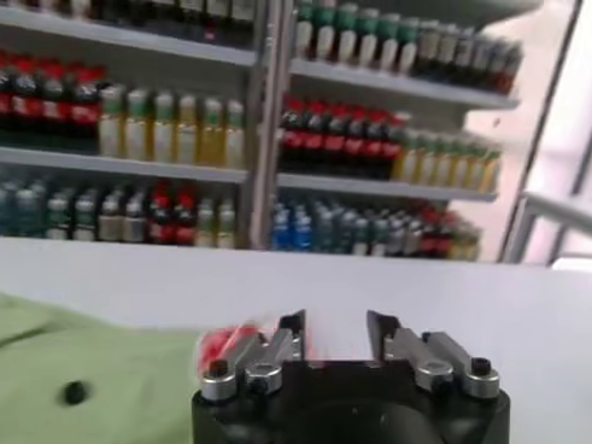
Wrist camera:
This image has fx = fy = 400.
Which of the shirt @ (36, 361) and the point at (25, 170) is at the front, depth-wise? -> It's the shirt @ (36, 361).
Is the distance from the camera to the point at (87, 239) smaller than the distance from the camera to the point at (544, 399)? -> No
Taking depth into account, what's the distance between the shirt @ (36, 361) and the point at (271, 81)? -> approx 99.0 centimeters
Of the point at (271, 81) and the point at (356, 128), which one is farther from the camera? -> The point at (356, 128) is more distant.
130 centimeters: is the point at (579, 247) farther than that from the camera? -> Yes
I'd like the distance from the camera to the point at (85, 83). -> Around 114.4 centimeters.
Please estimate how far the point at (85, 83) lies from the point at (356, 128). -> Somewhere around 82.7 centimeters.
